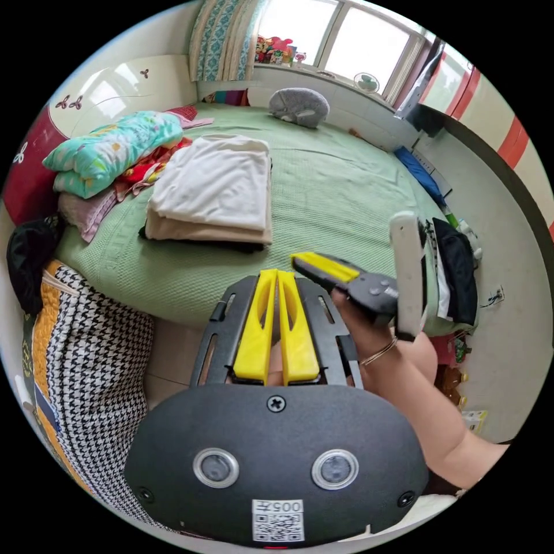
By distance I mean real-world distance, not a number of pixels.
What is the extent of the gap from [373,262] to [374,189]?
17.27 inches

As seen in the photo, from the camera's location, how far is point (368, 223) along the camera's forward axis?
480 millimetres

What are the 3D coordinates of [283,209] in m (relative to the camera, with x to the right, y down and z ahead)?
(0.009, -0.198, 0.428)

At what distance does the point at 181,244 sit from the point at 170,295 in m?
0.120

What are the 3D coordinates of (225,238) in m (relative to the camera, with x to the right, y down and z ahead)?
(-0.113, -0.088, 0.319)

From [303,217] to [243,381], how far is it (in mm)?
440

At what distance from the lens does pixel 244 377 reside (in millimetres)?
62

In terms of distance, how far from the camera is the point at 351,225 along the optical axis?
46.1 centimetres

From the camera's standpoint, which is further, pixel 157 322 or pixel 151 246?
pixel 157 322

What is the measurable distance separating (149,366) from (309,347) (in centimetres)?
91.3

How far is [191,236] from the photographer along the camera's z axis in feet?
0.966

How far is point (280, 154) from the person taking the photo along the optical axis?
553 millimetres

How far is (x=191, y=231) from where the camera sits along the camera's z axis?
29.2 cm

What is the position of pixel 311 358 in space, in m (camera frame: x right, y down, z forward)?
(0.014, 0.035, 0.068)

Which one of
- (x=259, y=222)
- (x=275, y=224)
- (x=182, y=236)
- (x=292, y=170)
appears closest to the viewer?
(x=182, y=236)

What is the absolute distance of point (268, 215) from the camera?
36.9cm

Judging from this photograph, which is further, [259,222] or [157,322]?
[157,322]

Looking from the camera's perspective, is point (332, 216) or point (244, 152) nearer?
point (244, 152)

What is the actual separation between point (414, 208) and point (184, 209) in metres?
1.005

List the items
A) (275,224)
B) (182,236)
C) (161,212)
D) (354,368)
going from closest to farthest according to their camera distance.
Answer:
(354,368) → (161,212) → (182,236) → (275,224)

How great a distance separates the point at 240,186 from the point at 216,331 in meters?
0.364

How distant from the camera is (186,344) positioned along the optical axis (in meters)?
0.671

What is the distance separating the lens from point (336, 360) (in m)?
0.066
